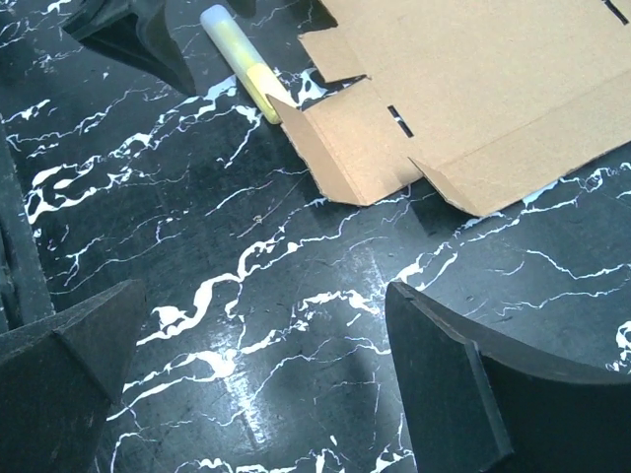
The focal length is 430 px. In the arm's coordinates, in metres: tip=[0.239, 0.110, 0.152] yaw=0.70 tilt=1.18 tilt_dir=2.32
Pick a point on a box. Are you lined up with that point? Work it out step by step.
Box: at (511, 86)
Going straight down, the gripper lands at: (296, 330)
Offset right in the image ≈ 0.158 m
Offset up in the image ≈ 0.168 m
Image right, in the arm's axes = (cos(yaw), sin(yaw)) = (cos(0.70), sin(0.70)) = (0.765, 0.644)
Image up, in the arm's axes = (-sin(yaw), cos(yaw)) = (-0.644, 0.765)
Move = offset right * image right + offset up * image up = 0.158 * (0.765, 0.644) + 0.168 * (-0.644, 0.765) = (0.013, 0.230) m
Goal = tip + move = (0.239, 0.110) + (0.013, 0.230) = (0.252, 0.340) m
Length of the move = sqrt(0.013^2 + 0.230^2) = 0.230 m
Lined up (within 0.02 m)? 0.230 >= 0.02, so no
